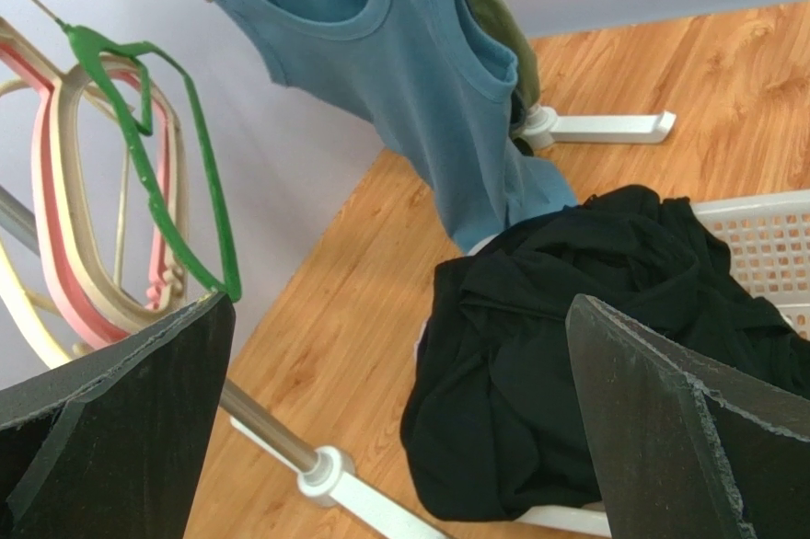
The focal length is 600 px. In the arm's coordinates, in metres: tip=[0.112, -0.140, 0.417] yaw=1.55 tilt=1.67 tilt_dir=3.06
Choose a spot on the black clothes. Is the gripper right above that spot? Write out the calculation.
Black clothes: at (524, 299)
Spot straight below the gripper: below the image
Error right in the image ≈ -0.045 m
Error up in the image ≈ 0.213 m
Image right, in the arm's axes = (cos(yaw), sin(yaw)) = (cos(1.55), sin(1.55)) = (0.021, 1.000)
Image up, in the arm's axes = (-sin(yaw), cos(yaw)) = (-1.000, 0.021)
Move = error right · image right + error up · image up = -0.045 · (0.021, 1.000) + 0.213 · (-1.000, 0.021) = (-0.214, -0.041) m
Goal = tip + move = (0.112, -0.140) + (-0.214, -0.041) = (-0.102, -0.181) m
Length of the move = √((-0.214)² + (-0.041)²) = 0.218 m
Lined up (within 0.02 m)? 0.218 ≥ 0.02, so no
